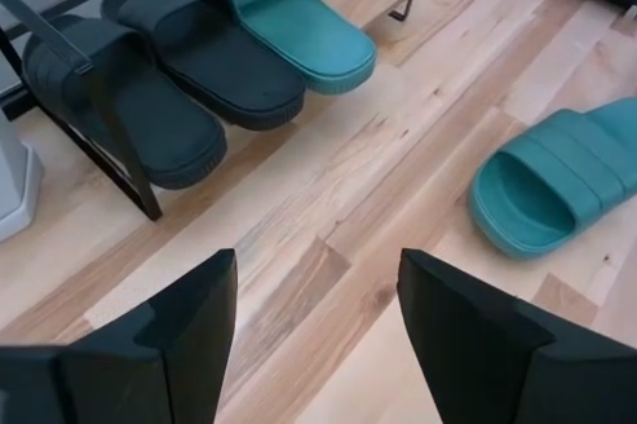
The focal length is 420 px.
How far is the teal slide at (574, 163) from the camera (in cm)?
37.5
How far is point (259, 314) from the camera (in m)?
0.346
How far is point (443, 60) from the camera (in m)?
0.509
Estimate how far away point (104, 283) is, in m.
0.354
